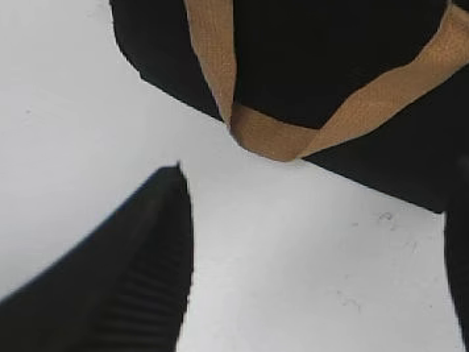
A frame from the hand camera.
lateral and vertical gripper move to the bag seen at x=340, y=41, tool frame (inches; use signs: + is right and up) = 0.5, -1.6
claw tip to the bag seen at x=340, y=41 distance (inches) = 8.0
